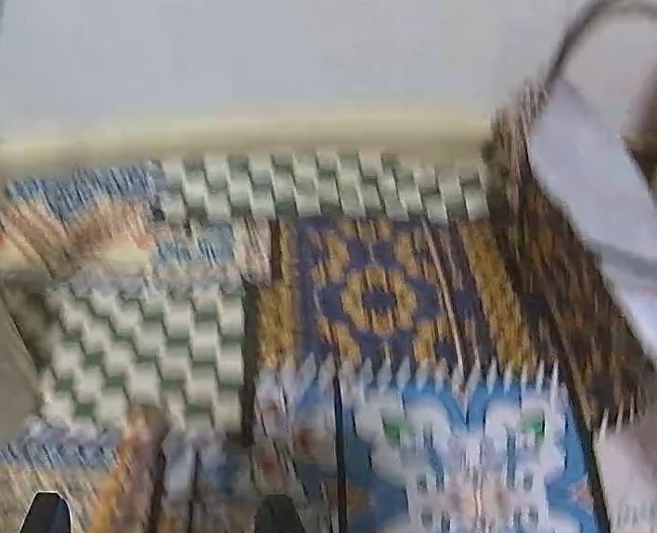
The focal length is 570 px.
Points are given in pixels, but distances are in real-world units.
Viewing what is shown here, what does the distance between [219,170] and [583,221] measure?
0.778 ft

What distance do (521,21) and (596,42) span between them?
63 millimetres

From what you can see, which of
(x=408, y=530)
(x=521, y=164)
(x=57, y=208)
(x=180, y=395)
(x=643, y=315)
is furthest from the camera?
(x=57, y=208)

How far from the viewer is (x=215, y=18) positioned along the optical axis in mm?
327

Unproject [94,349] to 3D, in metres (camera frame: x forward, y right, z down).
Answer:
(0.283, -0.124, 0.043)

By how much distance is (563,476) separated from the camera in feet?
0.844

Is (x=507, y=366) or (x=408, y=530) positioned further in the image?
(x=507, y=366)

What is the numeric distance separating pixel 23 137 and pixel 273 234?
189 mm

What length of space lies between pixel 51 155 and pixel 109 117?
0.161ft

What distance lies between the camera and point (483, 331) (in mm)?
317

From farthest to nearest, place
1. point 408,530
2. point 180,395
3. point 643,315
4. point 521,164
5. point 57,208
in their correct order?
point 57,208 > point 643,315 > point 521,164 > point 180,395 > point 408,530

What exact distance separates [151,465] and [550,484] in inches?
7.68

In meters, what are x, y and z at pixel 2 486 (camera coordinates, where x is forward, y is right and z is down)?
(0.224, -0.152, 0.103)

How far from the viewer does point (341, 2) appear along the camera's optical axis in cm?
33.1

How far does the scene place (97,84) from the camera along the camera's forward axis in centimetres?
34.2

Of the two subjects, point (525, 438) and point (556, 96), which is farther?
point (556, 96)

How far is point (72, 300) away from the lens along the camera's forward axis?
30.6 centimetres

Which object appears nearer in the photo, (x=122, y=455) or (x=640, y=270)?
(x=122, y=455)

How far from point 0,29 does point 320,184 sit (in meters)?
0.231

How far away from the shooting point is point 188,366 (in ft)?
0.928

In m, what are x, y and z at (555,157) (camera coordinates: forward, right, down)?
(0.281, 0.121, -0.060)

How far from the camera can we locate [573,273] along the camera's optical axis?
281 mm

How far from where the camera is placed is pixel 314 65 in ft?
1.178
